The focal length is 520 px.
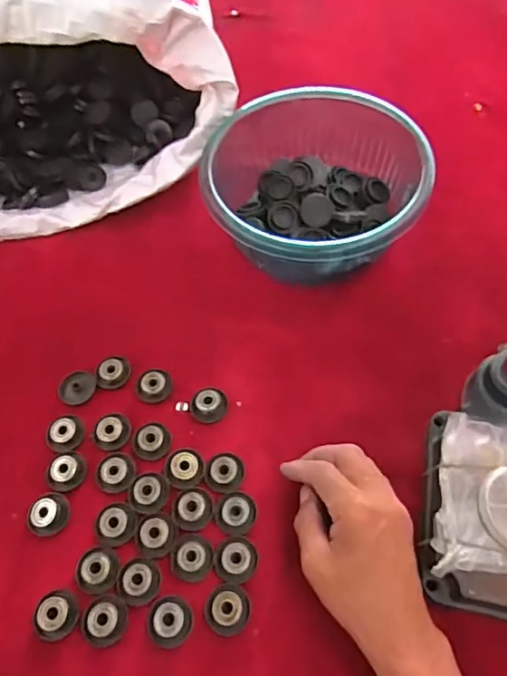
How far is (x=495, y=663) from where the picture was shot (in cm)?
35.7

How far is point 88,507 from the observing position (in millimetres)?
423

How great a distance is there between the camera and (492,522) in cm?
36.4

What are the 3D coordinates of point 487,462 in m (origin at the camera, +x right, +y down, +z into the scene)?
(0.174, 0.092, 0.389)

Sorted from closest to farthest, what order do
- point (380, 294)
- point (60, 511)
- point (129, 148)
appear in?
point (60, 511), point (380, 294), point (129, 148)

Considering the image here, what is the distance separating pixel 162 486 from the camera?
42.4 cm

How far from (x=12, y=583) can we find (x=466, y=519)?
13.36 inches

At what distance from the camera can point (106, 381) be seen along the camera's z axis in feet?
1.570

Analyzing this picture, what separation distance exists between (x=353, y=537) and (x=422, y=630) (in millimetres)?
71

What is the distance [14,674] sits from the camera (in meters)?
0.368

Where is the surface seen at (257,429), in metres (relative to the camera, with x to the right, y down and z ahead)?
(0.003, 0.078, 0.448)

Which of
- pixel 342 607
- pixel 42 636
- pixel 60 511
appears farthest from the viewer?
pixel 60 511

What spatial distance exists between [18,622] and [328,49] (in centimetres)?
75.8

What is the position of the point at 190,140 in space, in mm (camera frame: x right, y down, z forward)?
(-66, -208, 550)

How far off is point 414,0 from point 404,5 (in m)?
0.018

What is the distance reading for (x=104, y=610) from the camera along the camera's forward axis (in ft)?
1.244

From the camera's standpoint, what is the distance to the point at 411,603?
0.336 metres

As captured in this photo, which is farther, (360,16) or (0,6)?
(360,16)

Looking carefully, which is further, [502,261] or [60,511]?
[502,261]

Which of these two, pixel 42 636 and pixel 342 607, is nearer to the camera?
pixel 342 607

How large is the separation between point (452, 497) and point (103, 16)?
0.506 meters

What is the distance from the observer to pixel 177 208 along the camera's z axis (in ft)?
1.848

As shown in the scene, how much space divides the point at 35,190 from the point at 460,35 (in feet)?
1.970
